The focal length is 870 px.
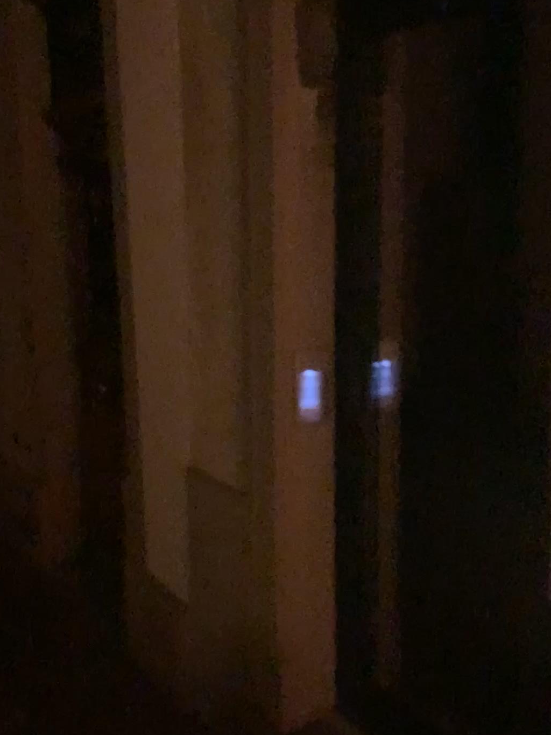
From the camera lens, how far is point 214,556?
259 cm

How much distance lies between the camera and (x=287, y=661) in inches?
92.0

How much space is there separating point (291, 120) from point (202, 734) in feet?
5.90

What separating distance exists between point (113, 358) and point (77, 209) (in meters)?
0.66

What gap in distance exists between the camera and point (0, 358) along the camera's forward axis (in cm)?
443

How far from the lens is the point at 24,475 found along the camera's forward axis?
4.32 meters

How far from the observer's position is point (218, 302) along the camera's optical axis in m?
2.43

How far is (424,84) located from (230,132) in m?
0.58

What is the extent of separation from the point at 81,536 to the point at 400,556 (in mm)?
2223

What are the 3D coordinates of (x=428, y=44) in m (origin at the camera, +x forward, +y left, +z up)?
(1.89, -0.34, 0.71)

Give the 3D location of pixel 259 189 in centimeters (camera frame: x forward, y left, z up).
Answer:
(216, 4, 45)

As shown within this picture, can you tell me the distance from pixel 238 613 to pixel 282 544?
0.34 m

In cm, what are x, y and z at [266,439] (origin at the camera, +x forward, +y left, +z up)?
(225, 2, -19)

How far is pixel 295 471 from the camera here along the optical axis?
7.43ft

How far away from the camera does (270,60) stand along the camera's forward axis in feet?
6.80

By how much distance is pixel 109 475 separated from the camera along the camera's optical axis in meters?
3.82

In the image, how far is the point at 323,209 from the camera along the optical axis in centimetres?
218
